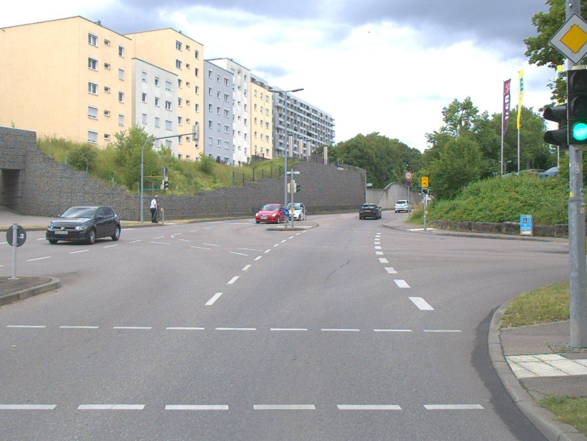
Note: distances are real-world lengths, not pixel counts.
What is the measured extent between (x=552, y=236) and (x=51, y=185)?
3394 cm

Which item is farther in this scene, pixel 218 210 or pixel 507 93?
pixel 218 210

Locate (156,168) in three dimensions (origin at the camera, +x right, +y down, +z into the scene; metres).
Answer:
(-11.29, -4.04, 52.31)

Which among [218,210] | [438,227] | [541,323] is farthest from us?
[218,210]

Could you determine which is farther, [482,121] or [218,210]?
[218,210]

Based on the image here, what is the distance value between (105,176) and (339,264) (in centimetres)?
3455

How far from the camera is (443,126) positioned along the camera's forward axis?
54.6 meters

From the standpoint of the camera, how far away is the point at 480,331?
872cm

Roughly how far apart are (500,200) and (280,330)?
33460 millimetres

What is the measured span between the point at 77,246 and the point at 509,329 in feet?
62.8

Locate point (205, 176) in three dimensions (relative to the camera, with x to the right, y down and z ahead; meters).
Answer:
(-8.66, -4.14, 62.72)

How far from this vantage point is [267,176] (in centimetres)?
7307

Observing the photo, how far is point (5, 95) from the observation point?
73482 millimetres

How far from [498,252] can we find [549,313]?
49.1 ft

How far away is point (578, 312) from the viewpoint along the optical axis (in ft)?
30.6

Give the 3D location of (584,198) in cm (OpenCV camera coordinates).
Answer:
(1685, -122, 3709)

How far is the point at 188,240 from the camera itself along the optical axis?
94.0 ft

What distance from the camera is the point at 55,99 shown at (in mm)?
70835

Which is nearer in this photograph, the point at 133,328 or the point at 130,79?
the point at 133,328

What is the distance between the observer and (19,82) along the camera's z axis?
2866 inches

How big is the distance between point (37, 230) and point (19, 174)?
17.4 metres

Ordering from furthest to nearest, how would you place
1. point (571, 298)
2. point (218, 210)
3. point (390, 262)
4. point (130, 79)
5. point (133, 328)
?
point (130, 79) > point (218, 210) > point (390, 262) > point (571, 298) > point (133, 328)

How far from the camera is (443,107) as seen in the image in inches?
2169
